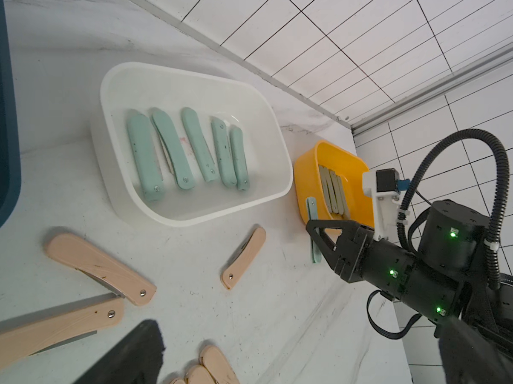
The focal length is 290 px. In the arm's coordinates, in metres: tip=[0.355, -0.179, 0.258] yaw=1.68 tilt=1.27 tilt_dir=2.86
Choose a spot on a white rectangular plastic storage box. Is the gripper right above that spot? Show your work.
White rectangular plastic storage box: pixel (139, 86)
Going straight down, the gripper lands at: (49, 361)
Gap right in the image ≈ -0.027 m (as if seen from straight overhead; perspective puts the point's pixel right of the landing spot)
Gap up in the image ≈ 0.241 m
Image right, in the arm's axes = (cos(yaw), sin(yaw)) = (cos(1.68), sin(1.68)) = (-0.109, 0.994)
Image up, in the arm's axes = (-sin(yaw), cos(yaw)) = (-0.994, -0.109)
Move = gap right · image right + gap up · image up = -0.027 · (-0.109, 0.994) + 0.241 · (-0.994, -0.109) = (-0.237, -0.053) m
New position = tip + move = (0.355, -0.179) + (-0.237, -0.053) = (0.118, -0.232) m
Distance to move = √((-0.237)² + (-0.053)²) = 0.243 m
Lined up (within 0.02 m)? 0.243 ≥ 0.02, so no
